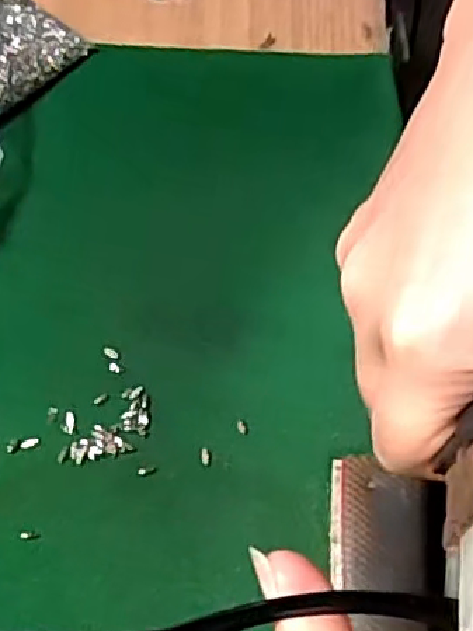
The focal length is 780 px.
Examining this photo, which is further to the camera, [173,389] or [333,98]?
[333,98]

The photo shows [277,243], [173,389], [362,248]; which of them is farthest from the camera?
[277,243]

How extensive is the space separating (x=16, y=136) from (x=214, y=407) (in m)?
0.156

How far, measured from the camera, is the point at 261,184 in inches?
14.04

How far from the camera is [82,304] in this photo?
0.326 metres

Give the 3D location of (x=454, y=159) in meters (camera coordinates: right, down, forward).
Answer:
(0.043, -0.031, 0.167)

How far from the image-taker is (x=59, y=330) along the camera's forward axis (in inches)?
12.60

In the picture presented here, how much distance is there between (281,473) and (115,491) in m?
0.064

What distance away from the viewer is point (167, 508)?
11.47 inches

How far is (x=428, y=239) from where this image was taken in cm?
16.3

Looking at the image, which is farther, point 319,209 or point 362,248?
point 319,209

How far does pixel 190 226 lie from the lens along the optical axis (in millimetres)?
349

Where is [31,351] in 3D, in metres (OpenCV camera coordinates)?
(-0.084, 0.015, 0.315)

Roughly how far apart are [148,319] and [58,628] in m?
0.128

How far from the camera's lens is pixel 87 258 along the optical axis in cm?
33.9

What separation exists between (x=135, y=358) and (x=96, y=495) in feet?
0.192

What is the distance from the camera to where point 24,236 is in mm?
337

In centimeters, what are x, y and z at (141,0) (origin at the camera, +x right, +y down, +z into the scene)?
(-4.9, -15.6, 40.4)

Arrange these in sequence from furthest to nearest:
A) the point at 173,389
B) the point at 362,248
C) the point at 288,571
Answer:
the point at 173,389, the point at 362,248, the point at 288,571

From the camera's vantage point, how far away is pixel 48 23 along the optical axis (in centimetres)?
37.3

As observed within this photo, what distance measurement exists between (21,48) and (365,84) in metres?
0.159

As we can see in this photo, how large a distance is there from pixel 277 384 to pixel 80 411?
0.259 feet
